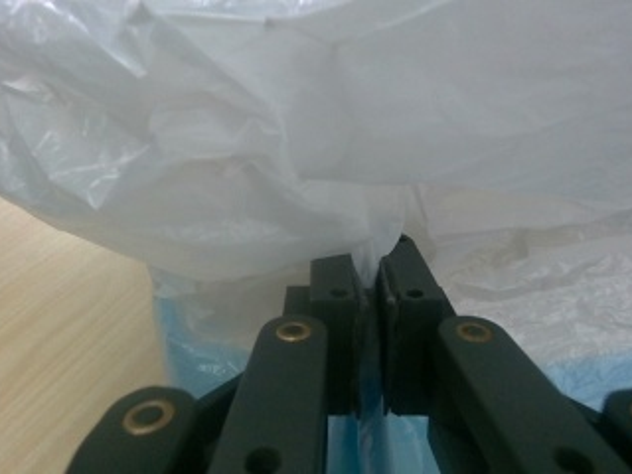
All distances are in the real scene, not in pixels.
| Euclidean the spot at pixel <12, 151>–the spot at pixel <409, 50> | 4.2 inches. |
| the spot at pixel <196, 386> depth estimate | 7.0 inches. |
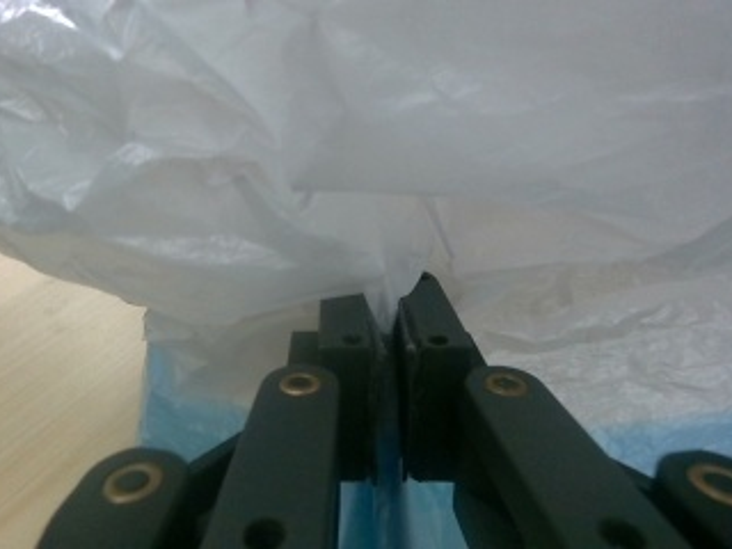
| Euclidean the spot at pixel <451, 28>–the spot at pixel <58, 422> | 10.5 inches. |
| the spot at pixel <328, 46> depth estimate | 4.3 inches. |
